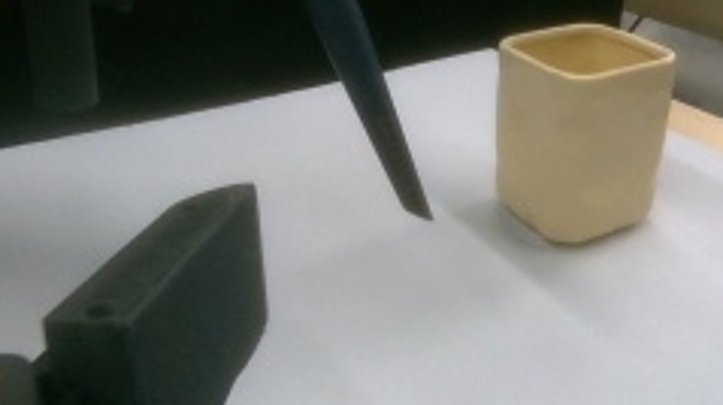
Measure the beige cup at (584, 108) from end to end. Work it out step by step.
Physical size ~ 13.8 cm
Endpoints: (576, 243), (589, 26)
Size in the image = sqrt((589 - 576)**2 + (243 - 26)**2) = 217 px
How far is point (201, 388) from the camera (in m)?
0.079
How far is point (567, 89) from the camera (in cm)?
34.0
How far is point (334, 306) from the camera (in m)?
0.345
